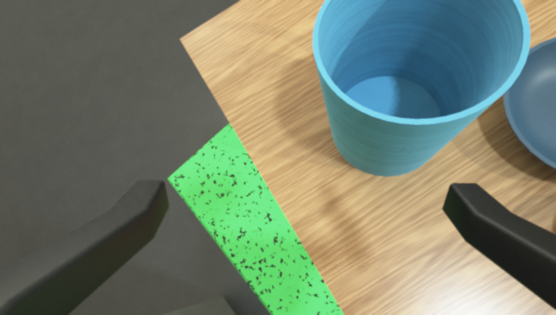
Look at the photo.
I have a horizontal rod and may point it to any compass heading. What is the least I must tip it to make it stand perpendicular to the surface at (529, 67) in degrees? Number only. 40
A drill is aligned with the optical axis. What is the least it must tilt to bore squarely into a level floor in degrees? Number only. 21
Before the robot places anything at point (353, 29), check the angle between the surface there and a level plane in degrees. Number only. 87
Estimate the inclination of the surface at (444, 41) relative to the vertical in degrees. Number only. 3
